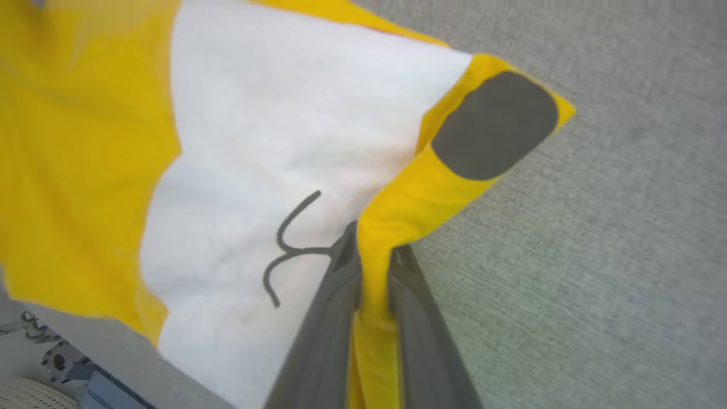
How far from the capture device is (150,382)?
5.63 inches

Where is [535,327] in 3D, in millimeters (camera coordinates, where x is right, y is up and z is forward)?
(58, -42, 95)

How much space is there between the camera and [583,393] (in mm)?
93

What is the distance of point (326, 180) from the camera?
108 millimetres

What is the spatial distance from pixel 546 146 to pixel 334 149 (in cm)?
7.3

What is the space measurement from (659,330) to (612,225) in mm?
39

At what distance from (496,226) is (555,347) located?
0.149 feet

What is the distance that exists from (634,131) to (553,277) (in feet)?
0.18

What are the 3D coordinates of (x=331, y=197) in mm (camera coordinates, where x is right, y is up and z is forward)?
(-12, 2, 107)

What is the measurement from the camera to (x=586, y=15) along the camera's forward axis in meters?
0.09

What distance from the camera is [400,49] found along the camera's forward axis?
0.10 meters

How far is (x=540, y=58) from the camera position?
93mm

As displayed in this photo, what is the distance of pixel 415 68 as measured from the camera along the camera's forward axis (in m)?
0.10

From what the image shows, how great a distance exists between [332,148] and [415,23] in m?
0.05

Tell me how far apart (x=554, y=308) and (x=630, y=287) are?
2.5 centimetres

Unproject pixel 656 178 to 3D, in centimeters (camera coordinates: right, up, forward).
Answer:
(9.4, 0.8, 8.7)

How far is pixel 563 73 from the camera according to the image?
91 millimetres

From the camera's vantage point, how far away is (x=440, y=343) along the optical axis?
0.06 metres
